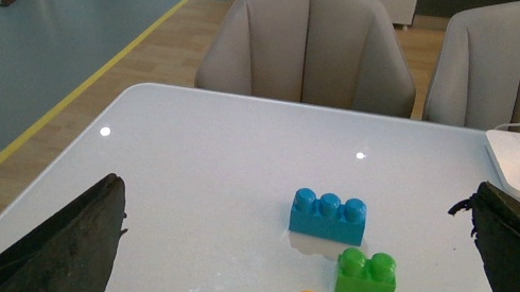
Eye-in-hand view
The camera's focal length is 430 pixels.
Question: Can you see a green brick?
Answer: Yes.

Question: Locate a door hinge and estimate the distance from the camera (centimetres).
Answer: I can't tell, because I don't see any door hinge.

